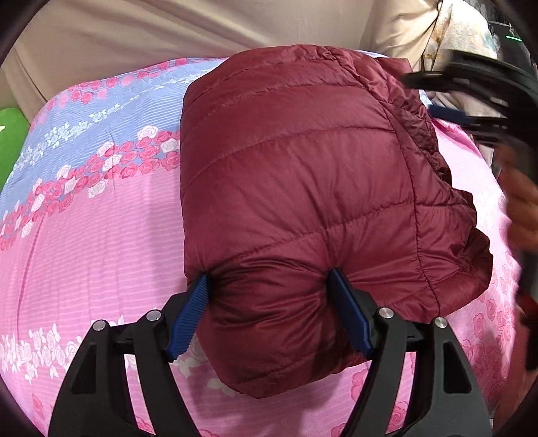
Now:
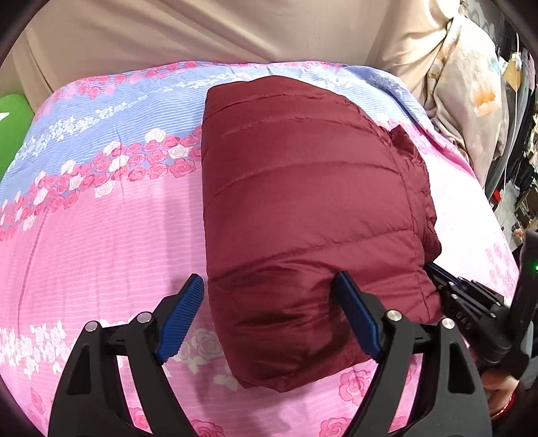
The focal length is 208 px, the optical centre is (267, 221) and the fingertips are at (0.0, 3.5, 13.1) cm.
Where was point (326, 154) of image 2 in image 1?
[313, 122]
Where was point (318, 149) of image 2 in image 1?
[302, 117]
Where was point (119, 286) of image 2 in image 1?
[109, 285]
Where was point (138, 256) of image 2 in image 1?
[128, 252]
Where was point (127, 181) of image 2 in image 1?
[120, 179]
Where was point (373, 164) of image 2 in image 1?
[364, 126]
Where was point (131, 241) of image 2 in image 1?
[122, 237]
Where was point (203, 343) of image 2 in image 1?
[195, 344]
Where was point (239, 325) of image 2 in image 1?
[220, 321]
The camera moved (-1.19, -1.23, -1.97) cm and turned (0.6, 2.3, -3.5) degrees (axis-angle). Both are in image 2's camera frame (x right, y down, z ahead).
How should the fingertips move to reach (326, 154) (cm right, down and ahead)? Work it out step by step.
Match in image 1: (313, 122)
Lens distortion: too large to triangulate
Depth ≈ 14.4 cm
Right of the camera ≈ 4.4 cm
Down from the camera ≈ -5.0 cm
From the fingertips = (right, down, depth) - fingertips = (4.4, -5.0, 14.4) - (0.0, 3.5, 13.1) = (4.4, -8.5, 1.3) cm
Would closing now pinch that exact spot? no
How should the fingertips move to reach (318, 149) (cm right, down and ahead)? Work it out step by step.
Match in image 1: (302, 117)
Lens distortion: too large to triangulate
Depth ≈ 14.5 cm
Right of the camera ≈ 3.8 cm
Down from the camera ≈ -5.3 cm
From the fingertips = (right, down, depth) - fingertips = (3.8, -5.3, 14.5) - (0.0, 3.5, 13.1) = (3.8, -8.8, 1.4) cm
Would closing now pinch that exact spot? no
